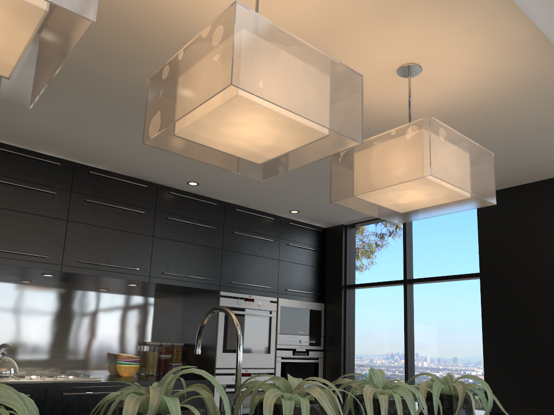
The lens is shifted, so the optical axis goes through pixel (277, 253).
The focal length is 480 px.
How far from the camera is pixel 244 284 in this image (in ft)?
15.4

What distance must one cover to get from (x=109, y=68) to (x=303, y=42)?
4.61ft

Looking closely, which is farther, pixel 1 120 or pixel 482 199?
pixel 1 120

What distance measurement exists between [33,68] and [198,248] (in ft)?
9.83

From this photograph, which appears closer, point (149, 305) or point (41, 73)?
point (41, 73)

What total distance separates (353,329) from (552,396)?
2057 millimetres

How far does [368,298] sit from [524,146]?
233 cm

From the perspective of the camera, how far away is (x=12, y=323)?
3.96 meters

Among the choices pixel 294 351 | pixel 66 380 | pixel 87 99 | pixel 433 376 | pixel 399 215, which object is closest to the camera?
pixel 433 376

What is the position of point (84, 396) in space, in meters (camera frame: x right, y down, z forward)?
(-1.45, 1.08, 3.61)

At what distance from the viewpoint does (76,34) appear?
1.14 m

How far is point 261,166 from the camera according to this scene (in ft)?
6.63

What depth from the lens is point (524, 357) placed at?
3.70 m

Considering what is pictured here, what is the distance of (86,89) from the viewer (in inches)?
106

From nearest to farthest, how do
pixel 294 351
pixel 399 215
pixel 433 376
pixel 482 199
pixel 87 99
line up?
pixel 433 376, pixel 482 199, pixel 399 215, pixel 87 99, pixel 294 351

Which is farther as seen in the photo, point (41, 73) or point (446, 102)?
point (446, 102)

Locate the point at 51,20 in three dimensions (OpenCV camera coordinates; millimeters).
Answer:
(-655, -677, 1389)

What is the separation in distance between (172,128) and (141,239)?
2.45 meters

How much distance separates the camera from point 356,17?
2017 mm

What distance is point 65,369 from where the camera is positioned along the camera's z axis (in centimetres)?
419

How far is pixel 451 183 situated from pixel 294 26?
3.16ft

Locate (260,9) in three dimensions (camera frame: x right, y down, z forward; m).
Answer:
(-0.07, -1.02, 1.99)

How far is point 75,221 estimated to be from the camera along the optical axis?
12.2 feet
